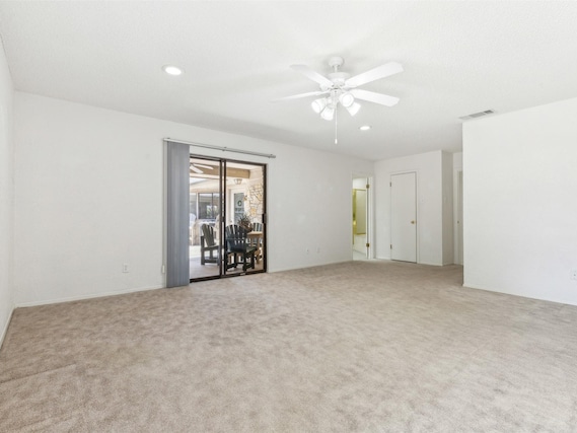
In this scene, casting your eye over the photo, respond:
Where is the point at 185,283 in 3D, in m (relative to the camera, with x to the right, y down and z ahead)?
(-1.58, 1.02, 4.43)

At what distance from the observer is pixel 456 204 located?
6706mm

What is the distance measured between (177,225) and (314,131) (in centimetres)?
270

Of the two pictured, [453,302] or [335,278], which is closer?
[453,302]

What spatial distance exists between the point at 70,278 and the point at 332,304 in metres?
3.25

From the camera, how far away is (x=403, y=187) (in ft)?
23.3

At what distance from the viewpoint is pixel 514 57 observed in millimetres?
2706

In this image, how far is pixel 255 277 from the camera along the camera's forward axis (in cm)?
513

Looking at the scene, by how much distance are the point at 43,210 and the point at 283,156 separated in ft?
12.7

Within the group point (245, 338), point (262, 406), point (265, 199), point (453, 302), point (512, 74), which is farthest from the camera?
point (265, 199)

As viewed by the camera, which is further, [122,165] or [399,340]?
[122,165]

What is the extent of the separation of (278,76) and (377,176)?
5230 millimetres

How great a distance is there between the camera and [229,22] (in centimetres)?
216

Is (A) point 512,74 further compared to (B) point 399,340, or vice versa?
(A) point 512,74

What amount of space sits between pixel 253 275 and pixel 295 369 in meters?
3.32

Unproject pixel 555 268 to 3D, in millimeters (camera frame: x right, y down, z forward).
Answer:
(3301, 642, 3826)

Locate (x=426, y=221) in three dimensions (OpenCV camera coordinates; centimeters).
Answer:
(304, 11, 669)

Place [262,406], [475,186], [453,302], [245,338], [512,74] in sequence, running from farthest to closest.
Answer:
[475,186]
[453,302]
[512,74]
[245,338]
[262,406]

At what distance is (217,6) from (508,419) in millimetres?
2997

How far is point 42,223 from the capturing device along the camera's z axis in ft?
11.2

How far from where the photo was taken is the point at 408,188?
7.02 m

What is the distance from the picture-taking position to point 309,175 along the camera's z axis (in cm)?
628

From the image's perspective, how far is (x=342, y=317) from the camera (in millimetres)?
3117
